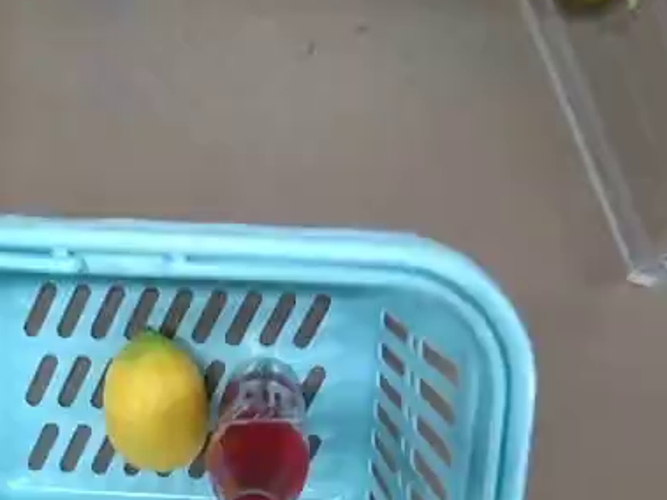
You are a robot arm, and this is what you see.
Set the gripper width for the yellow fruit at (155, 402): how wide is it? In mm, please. Something like 61 mm.
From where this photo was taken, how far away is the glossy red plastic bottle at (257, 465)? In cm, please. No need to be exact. It's roughly 30 cm from the lens.
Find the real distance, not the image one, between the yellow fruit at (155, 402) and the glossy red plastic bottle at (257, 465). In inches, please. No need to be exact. That's roughly 4 in.
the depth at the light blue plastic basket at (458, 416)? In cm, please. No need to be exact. It's about 29 cm away.
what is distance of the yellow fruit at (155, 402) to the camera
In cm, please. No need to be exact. Maybe 39 cm.
